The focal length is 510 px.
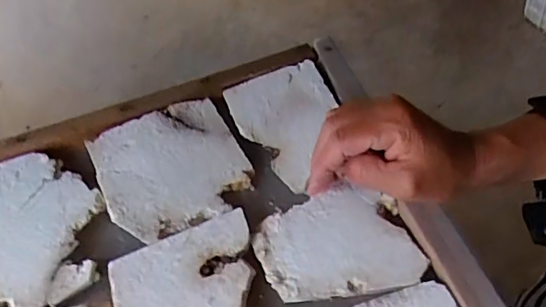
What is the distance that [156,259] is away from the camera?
1.206ft

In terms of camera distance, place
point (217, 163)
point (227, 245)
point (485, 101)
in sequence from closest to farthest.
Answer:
point (227, 245) < point (217, 163) < point (485, 101)

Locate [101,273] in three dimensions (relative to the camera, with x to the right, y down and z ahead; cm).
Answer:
(-12.5, 8.8, 37.4)

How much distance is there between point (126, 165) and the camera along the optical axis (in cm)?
40.3

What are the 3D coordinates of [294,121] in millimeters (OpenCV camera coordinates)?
(17, -26, 410)

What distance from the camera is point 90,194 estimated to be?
15.50 inches

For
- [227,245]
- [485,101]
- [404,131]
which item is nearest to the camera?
[404,131]

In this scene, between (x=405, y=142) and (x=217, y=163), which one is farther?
(x=217, y=163)

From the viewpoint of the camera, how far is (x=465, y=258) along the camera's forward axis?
1.119 ft

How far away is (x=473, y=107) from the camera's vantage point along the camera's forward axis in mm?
1576

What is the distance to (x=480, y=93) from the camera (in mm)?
1580

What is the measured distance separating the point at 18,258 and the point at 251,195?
0.17 m

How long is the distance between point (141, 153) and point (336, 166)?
6.18 inches

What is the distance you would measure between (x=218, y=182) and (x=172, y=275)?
79 millimetres

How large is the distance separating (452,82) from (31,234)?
1.40 metres

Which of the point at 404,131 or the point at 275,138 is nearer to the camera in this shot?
the point at 404,131

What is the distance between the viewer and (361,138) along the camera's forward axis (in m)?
0.34

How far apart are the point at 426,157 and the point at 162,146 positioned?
20.2 cm

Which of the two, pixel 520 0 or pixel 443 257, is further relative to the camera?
pixel 520 0

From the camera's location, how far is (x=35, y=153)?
1.338 ft

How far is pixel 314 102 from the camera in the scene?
1.365 ft

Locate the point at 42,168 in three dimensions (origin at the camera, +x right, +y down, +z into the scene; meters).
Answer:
(-0.180, 0.011, 0.402)

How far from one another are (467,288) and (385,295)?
5.3 centimetres
